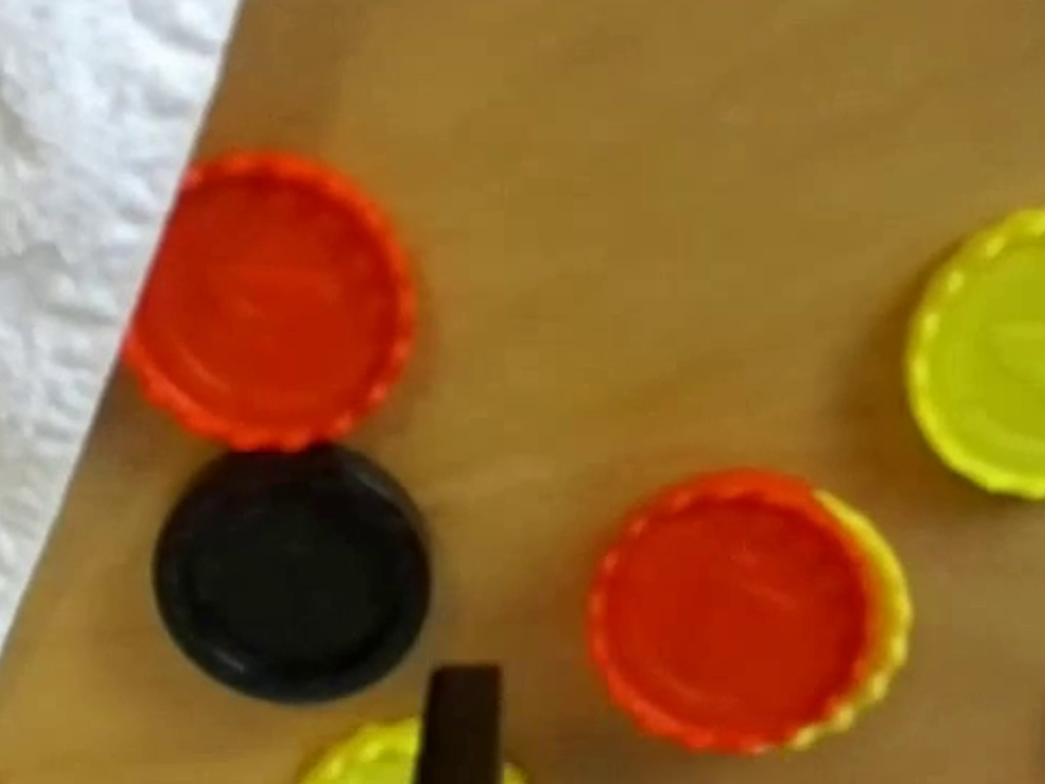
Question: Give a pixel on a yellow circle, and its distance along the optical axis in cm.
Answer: (888, 638), 17.9 centimetres

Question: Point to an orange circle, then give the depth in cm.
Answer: (733, 612), 18.3 centimetres

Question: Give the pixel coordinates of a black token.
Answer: (294, 576)

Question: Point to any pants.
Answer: not found

